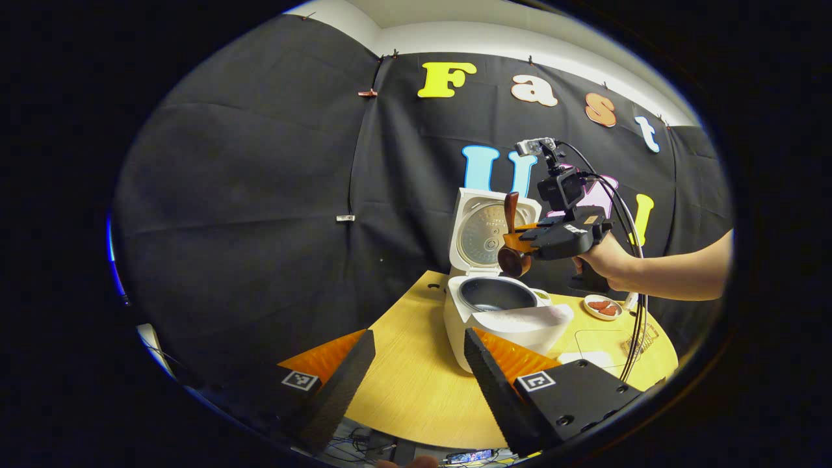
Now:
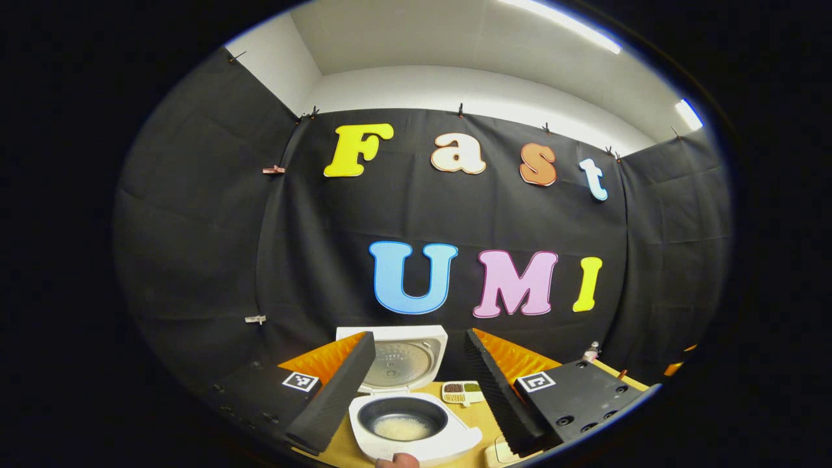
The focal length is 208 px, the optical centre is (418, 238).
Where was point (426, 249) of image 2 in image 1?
[511, 155]
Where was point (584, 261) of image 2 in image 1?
[639, 196]
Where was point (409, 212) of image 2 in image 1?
[496, 126]
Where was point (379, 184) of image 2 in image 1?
[468, 104]
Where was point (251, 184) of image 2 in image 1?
[348, 102]
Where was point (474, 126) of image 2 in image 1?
[544, 73]
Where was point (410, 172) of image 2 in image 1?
[494, 98]
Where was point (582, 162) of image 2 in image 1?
[637, 118]
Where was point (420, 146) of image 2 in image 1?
[501, 81]
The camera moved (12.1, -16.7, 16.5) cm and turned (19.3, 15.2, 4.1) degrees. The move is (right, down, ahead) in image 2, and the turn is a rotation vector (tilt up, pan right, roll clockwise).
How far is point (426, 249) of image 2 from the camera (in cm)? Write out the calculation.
In image 1: (511, 155)
Lens distortion: too large to triangulate
Depth by eye ≈ 76.4 cm
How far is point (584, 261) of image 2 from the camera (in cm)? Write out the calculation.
In image 1: (639, 196)
Lens distortion: too large to triangulate
Depth by eye ≈ 68.8 cm
